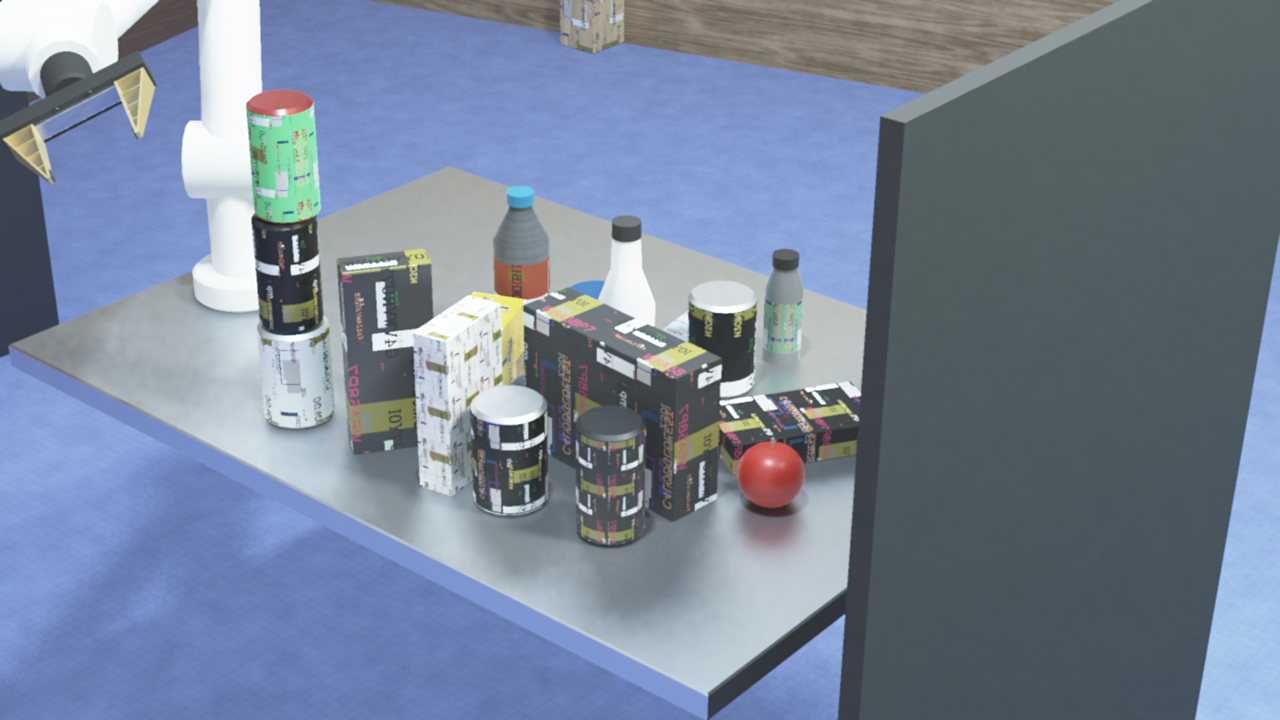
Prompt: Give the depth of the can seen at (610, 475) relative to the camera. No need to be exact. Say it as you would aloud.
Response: One hundred eighty-seven centimetres.

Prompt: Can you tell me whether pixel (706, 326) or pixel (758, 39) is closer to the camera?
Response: Pixel (706, 326).

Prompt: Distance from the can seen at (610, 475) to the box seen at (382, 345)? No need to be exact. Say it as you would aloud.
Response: Thirty centimetres.

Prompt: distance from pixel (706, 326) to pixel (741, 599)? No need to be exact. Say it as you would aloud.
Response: Forty centimetres.

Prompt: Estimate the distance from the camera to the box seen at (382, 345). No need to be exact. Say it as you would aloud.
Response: Two hundred one centimetres.

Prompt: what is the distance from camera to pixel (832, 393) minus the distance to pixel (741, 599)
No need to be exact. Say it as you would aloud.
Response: Twenty-eight centimetres.

